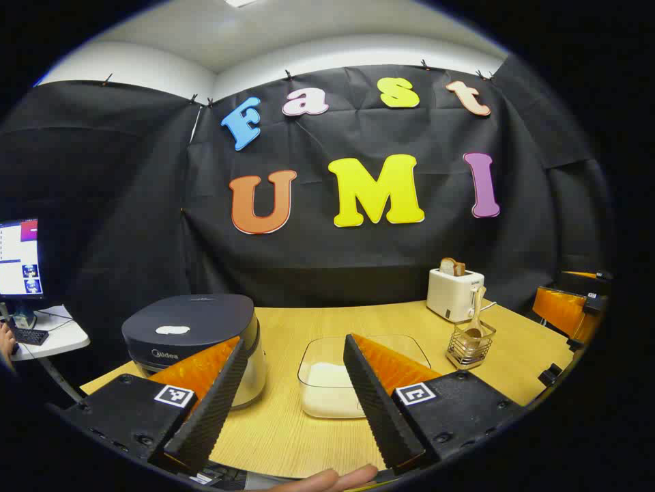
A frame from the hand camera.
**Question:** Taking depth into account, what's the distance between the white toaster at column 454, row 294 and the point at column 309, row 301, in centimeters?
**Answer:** Estimated: 55.7 centimeters.

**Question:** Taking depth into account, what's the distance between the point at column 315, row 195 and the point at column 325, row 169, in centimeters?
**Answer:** Estimated: 13.1 centimeters.

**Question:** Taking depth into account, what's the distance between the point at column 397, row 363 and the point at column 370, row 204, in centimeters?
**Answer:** Estimated: 75.1 centimeters.

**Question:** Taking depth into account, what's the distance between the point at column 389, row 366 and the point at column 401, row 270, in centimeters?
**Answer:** Estimated: 73.3 centimeters.

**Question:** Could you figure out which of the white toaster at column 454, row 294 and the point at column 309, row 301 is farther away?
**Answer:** The point at column 309, row 301 is farther.

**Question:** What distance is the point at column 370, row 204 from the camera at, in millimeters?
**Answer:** Maybe 800 millimeters.

